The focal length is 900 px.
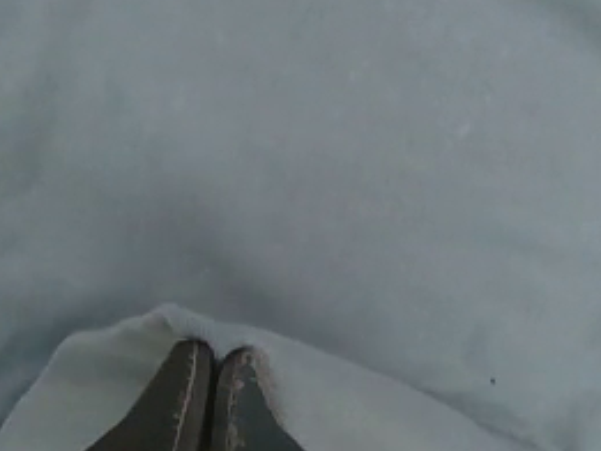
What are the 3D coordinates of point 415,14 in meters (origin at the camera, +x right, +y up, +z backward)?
(0.039, 0.072, -0.307)

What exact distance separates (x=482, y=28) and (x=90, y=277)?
0.16 meters

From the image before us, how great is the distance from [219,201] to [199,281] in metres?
0.03

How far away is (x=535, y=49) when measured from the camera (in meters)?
0.33

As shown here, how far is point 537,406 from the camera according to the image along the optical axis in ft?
1.12

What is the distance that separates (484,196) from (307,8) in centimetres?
9.3

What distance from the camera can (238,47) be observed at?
0.28m

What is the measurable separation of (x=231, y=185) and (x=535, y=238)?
11.9 cm

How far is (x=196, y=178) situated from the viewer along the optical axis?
0.28 metres

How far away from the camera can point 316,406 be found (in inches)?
11.90

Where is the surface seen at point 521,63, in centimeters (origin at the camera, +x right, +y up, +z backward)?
(7.9, 5.8, -32.4)

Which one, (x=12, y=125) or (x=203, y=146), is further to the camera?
(x=203, y=146)

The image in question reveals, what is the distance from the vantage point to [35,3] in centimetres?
26.1

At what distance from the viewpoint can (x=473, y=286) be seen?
1.070 ft

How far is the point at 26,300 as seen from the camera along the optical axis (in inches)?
10.59

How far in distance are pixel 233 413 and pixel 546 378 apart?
0.26 m

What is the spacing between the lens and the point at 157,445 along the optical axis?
99 millimetres

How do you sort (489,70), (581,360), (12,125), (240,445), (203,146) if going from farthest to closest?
(581,360)
(489,70)
(203,146)
(12,125)
(240,445)

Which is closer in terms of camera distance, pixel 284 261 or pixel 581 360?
pixel 284 261

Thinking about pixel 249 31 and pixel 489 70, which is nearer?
pixel 249 31

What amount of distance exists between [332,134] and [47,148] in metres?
0.09

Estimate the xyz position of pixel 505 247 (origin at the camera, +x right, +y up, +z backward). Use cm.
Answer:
(7.4, -0.8, -32.9)

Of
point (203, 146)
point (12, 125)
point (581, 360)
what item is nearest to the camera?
point (12, 125)
